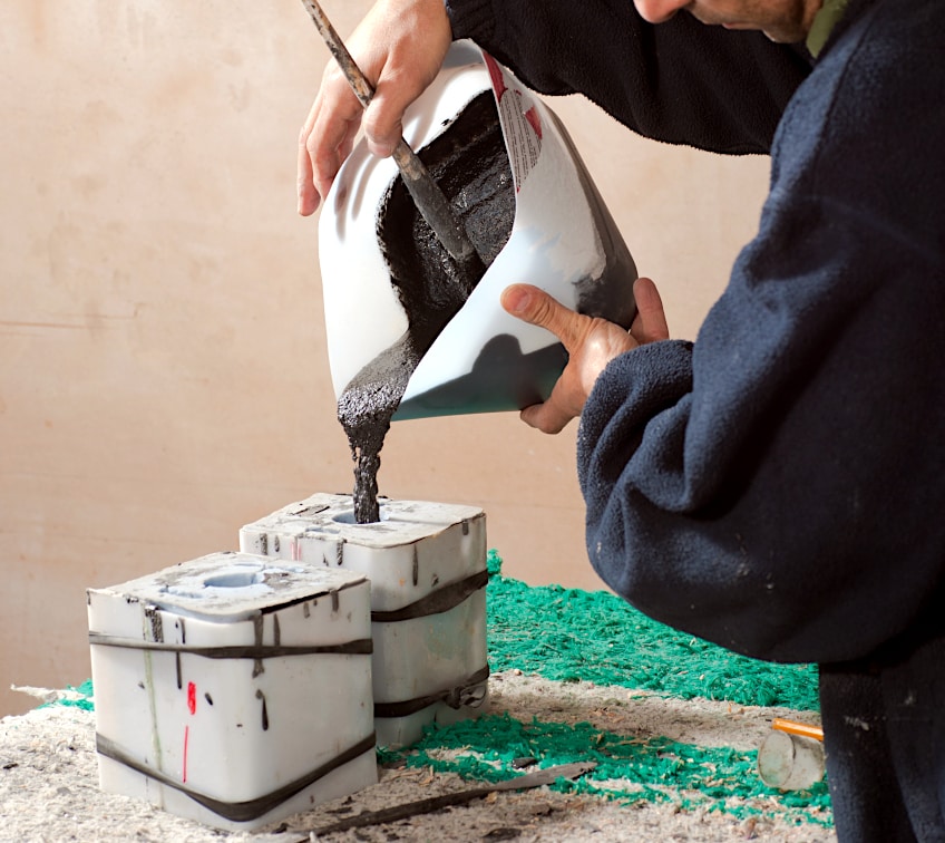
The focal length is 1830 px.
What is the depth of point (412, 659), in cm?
154.0
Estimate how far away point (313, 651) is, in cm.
141.3
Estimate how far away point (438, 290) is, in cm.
149.2
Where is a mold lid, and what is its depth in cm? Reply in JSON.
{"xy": [232, 587], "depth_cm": 147.5}
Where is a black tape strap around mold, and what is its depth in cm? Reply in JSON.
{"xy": [239, 650], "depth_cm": 136.6}
